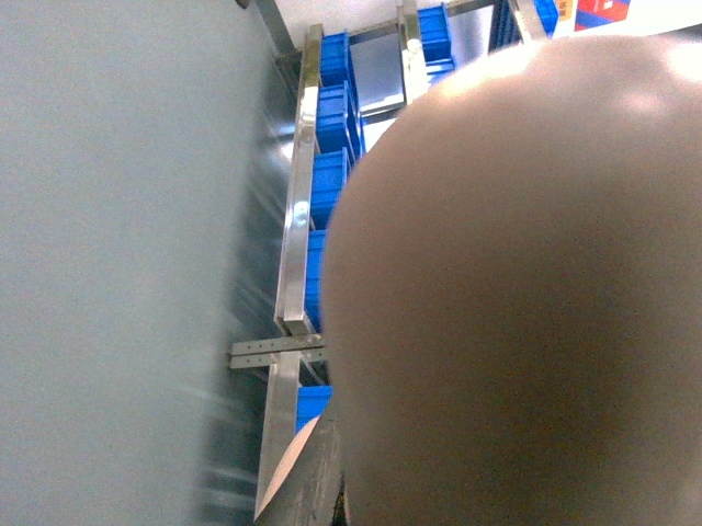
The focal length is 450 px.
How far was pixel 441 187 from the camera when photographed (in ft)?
0.18

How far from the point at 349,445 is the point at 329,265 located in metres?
0.03

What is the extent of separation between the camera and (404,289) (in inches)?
2.16

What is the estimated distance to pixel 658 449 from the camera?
53 mm

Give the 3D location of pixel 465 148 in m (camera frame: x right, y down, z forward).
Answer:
(0.013, -0.015, 0.054)

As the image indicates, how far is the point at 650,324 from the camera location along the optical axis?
4.9 centimetres

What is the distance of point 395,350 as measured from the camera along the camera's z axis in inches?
2.24

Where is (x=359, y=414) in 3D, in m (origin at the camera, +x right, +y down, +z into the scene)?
(0.000, 0.021, 0.064)

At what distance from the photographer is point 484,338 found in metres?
0.05

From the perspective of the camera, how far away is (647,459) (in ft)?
0.17

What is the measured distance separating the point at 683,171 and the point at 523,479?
0.132 ft

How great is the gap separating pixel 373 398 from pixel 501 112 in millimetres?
41

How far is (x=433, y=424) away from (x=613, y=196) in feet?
0.11

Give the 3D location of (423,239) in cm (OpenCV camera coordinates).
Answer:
(0.8, -0.4, 5.4)

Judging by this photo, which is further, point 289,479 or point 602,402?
point 289,479

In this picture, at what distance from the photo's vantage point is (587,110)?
52 millimetres

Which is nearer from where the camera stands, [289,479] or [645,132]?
[645,132]

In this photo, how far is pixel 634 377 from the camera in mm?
50
